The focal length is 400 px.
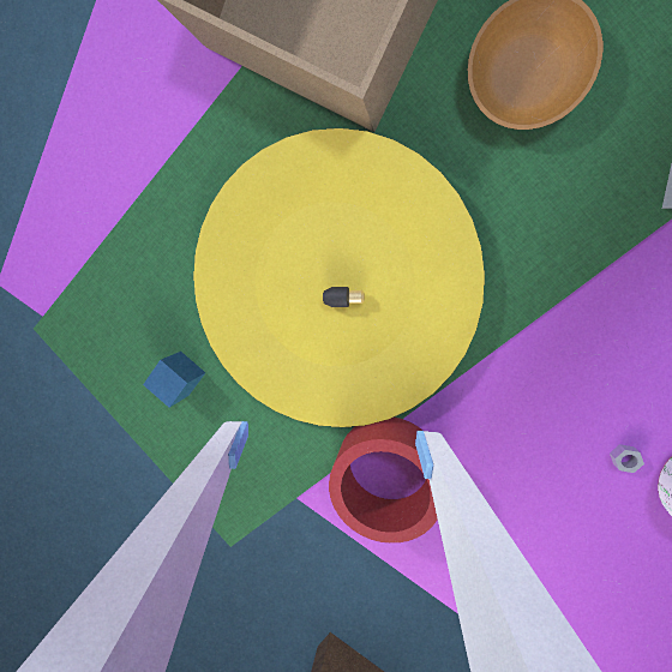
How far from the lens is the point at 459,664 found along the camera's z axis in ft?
4.402

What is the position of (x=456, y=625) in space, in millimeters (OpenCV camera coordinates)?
(401, 962, 1314)

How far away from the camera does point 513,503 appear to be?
36.8 centimetres

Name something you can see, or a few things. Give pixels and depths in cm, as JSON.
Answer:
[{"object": "plug", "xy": [342, 297], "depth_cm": 33.7}, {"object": "cube", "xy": [174, 378], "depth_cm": 37.2}, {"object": "bowl", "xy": [534, 61], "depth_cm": 29.1}, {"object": "nut", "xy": [631, 462], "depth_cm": 33.5}, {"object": "plate", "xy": [325, 240], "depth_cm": 34.8}]

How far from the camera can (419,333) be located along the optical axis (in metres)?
0.343

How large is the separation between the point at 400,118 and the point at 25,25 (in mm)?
1522

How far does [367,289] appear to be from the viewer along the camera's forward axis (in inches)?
13.74

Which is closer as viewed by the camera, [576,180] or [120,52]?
[576,180]

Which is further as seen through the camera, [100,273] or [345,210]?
[100,273]

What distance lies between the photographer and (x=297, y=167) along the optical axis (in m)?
0.331

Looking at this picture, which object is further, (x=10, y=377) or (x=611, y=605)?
(x=10, y=377)

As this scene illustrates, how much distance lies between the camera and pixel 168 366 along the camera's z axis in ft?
1.218

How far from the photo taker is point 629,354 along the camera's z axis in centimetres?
32.3

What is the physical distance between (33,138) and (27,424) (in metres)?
1.021

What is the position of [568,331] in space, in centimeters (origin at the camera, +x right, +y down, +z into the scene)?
(19.3, -0.3, 32.9)

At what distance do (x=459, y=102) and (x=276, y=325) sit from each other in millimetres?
239

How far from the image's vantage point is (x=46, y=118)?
48.86 inches

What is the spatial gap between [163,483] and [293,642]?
76.3cm
